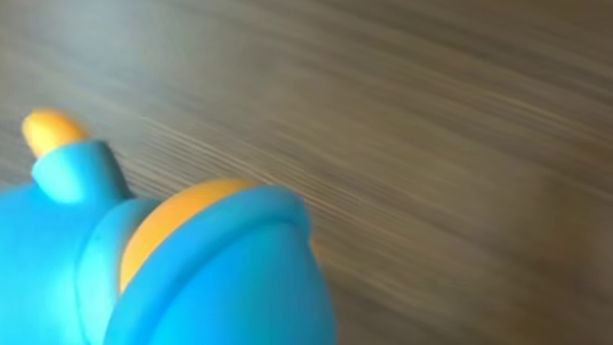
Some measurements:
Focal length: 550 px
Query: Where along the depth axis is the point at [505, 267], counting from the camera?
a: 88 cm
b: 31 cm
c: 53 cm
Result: b: 31 cm
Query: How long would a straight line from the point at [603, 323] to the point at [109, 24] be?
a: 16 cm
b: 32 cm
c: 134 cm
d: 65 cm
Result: b: 32 cm
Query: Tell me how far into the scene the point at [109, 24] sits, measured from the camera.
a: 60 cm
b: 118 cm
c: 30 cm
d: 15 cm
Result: c: 30 cm
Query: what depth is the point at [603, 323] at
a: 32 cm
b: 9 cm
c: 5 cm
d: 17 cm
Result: a: 32 cm
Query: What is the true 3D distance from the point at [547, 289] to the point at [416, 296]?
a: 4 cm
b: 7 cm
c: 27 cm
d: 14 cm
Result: b: 7 cm
